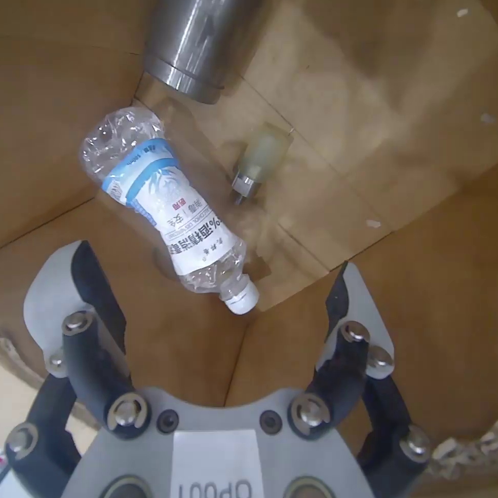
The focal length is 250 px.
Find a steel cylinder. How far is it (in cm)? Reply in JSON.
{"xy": [200, 35], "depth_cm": 12.0}
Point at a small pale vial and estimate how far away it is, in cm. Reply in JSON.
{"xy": [263, 154], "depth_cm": 17.9}
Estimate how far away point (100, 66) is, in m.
0.13
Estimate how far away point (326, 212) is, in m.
0.20
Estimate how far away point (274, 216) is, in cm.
21.3
